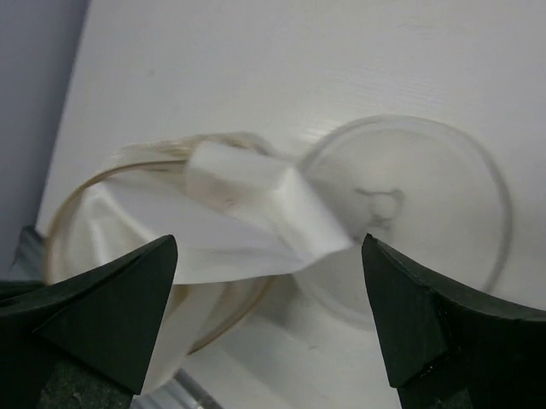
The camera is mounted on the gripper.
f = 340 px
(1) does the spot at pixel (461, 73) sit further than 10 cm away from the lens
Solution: Yes
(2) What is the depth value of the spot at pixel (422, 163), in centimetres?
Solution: 24.8 cm
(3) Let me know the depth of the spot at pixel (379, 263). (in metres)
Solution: 0.124 m
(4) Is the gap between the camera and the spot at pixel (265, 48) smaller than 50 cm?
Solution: Yes
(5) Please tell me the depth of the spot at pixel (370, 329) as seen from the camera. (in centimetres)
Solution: 26.0 cm
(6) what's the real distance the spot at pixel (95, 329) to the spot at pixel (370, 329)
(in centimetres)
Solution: 22.1 cm
